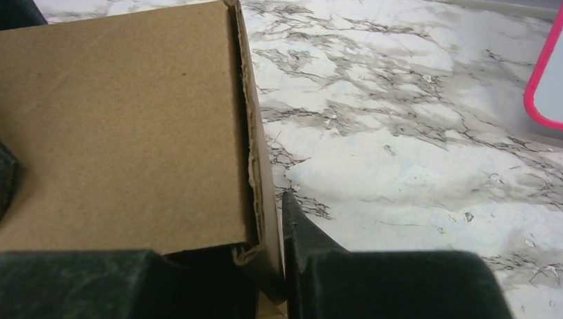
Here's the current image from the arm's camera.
[request] Estimate how far from the lens the surface at x=115, y=201 is. I need it in mm.
[reply] 48 millimetres.
[request] What's the camera depth reading for the surface at x=69, y=79 (mm)?
[reply] 62 millimetres.
[request] Compare the surface at x=104, y=78 with the surface at x=462, y=13: which one is closer to the camera?
[reply] The surface at x=104, y=78.
